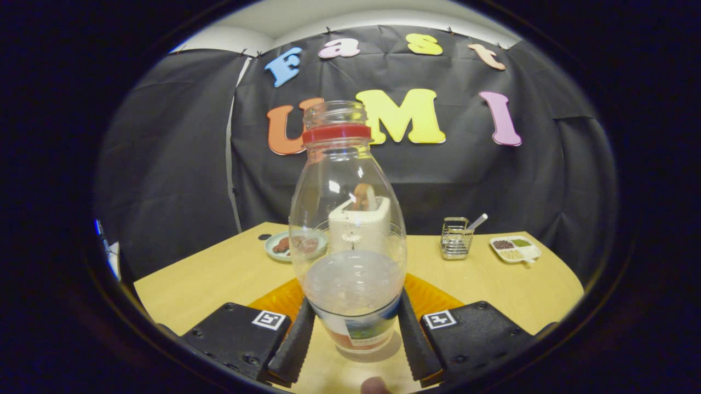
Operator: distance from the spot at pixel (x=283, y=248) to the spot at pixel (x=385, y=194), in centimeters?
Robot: Roughly 49.9 centimeters.
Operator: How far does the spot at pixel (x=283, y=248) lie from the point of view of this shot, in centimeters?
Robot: Roughly 49.9 centimeters.
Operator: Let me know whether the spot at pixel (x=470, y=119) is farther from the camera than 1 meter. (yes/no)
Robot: No.
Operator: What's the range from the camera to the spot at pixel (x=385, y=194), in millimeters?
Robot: Roughly 88 millimeters.
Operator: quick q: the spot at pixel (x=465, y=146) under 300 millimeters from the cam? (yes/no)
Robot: No.
